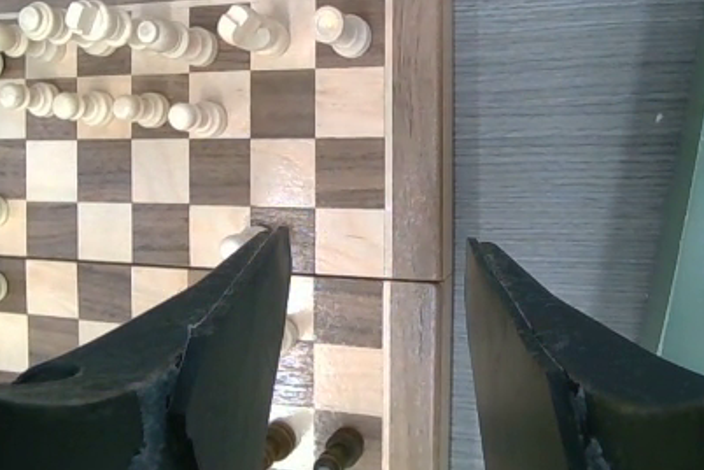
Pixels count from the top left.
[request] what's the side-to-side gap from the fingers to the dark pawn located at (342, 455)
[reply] left: 0.6 inches
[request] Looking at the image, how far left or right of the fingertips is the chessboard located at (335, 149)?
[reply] left: 0.7 inches
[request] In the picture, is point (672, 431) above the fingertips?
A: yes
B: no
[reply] B
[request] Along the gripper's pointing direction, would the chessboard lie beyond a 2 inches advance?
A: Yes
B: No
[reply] A
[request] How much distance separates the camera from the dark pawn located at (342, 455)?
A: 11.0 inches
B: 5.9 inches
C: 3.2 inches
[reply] A
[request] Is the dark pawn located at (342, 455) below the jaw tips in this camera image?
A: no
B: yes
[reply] B
